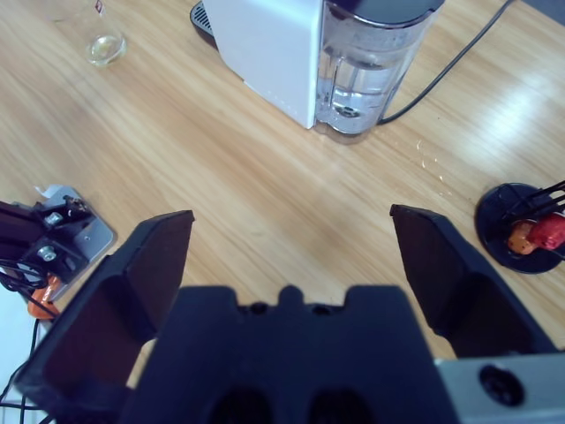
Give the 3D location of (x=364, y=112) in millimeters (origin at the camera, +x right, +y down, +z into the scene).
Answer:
(84, -127, 297)

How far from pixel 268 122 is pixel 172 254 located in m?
0.307

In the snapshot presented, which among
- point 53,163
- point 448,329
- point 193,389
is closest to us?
point 193,389

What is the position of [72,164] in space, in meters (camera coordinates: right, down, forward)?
(-0.301, -0.083, 0.359)

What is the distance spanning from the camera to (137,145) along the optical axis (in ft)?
1.189

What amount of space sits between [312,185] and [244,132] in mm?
123

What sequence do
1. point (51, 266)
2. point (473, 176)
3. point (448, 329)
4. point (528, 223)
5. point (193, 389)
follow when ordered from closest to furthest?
point (193, 389)
point (448, 329)
point (528, 223)
point (51, 266)
point (473, 176)

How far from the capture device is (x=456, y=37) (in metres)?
0.389

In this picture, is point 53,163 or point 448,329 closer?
point 448,329

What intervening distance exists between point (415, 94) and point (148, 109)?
1.247 feet

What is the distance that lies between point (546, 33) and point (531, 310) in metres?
0.432

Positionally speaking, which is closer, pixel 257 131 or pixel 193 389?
pixel 193 389

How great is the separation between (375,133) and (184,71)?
29.6 cm

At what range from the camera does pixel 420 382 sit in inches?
1.57

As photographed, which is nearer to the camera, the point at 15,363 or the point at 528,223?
the point at 528,223

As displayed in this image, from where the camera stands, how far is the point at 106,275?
0.232 feet

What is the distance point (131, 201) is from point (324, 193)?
9.86 inches

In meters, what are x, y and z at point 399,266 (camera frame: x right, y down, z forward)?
(0.129, 0.049, 0.308)

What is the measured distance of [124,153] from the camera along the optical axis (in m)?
0.360

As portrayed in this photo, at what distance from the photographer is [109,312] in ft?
0.232

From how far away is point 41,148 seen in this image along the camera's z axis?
367 mm

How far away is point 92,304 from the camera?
0.064m

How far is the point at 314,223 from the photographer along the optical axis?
1.069 ft
